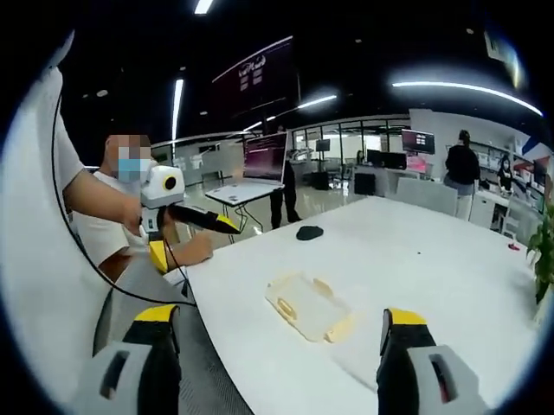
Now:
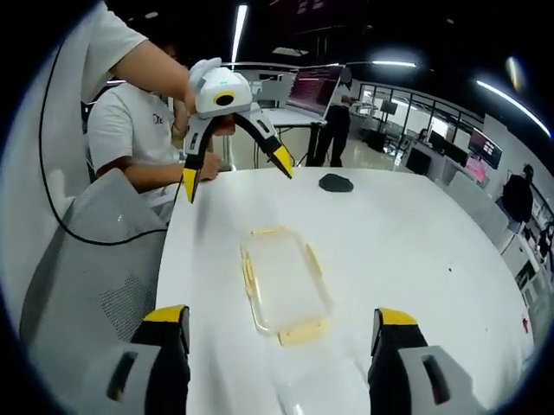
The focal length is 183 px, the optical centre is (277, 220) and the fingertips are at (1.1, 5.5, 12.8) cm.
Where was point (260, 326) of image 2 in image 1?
[310, 338]
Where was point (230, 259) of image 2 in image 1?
[262, 309]
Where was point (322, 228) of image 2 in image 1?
[317, 266]
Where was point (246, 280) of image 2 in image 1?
[285, 315]
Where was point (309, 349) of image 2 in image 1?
[350, 336]
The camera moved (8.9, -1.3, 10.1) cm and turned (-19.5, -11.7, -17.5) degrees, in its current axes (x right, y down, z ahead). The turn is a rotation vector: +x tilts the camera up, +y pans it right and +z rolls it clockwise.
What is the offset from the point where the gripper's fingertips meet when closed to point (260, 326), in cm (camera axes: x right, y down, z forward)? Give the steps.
Same point in image 1: (310, 338)
Lens distortion: significant, but it mostly cancels in the depth
With the camera's turn undone = (310, 338) rotated by (19.5, 11.7, 17.5) degrees = (317, 276)
Parallax in x = 317 - 260 = 57 px
Pixels from centre = 317 - 277 = 40 px
Depth = (focal length * move right - pixels from centre * move ahead) / parallax = (183 * 8.9 - 40 * 10.1) / 57 = (1628.7 - 404) / 57 = 1224.7 / 57 = 21.5 cm
Right of the camera: about -2.4 cm
Down from the camera: about 14.2 cm
Offset = (right, down, depth) - fingertips = (-2.4, 14.2, 21.5) - (1.1, 5.5, 12.8) = (-3.5, 8.7, 8.7) cm
If I closed now, would that point be between the fingertips? no
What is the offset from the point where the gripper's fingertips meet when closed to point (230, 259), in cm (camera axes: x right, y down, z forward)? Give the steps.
Same point in image 1: (262, 309)
Lens distortion: small
With the camera's turn undone = (262, 309) rotated by (19.5, 11.7, 17.5) degrees = (284, 239)
Parallax in x = 284 - 230 = 54 px
Pixels from centre = 284 - 277 = 7 px
Depth = (focal length * move right - pixels from centre * move ahead) / parallax = (183 * 8.9 - 7 * 10.1) / 54 = (1628.7 - 70.7) / 54 = 1558 / 54 = 28.9 cm
Right of the camera: about -7.7 cm
Down from the camera: about 6.5 cm
Offset = (right, down, depth) - fingertips = (-7.7, 6.5, 28.9) - (1.1, 5.5, 12.8) = (-8.8, 1.0, 16.1) cm
If I closed now, would that point be between the fingertips? no
